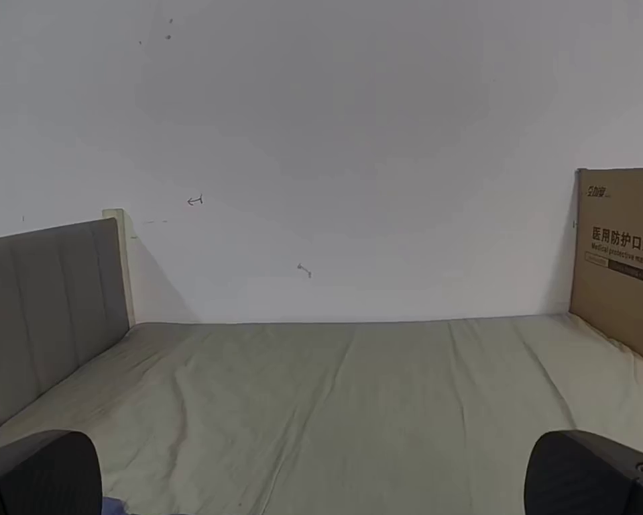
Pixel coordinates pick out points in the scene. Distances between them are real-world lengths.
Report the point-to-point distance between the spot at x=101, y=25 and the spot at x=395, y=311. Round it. I get 138 centimeters.
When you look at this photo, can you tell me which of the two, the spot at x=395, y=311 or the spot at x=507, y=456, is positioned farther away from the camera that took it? I'd go with the spot at x=395, y=311.
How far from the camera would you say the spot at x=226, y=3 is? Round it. The depth is 100 centimeters.
